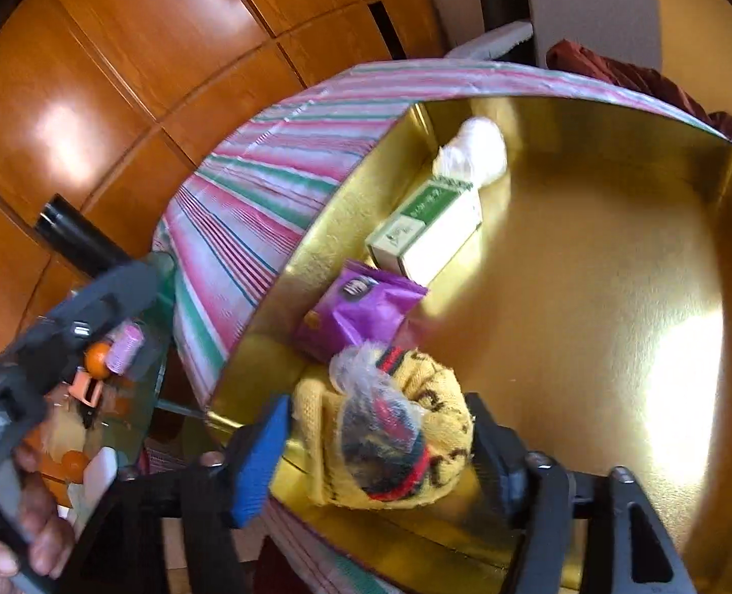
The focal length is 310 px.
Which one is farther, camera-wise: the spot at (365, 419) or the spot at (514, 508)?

spot at (365, 419)

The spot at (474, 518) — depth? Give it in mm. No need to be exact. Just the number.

102

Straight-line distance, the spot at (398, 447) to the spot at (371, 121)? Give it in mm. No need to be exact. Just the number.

372

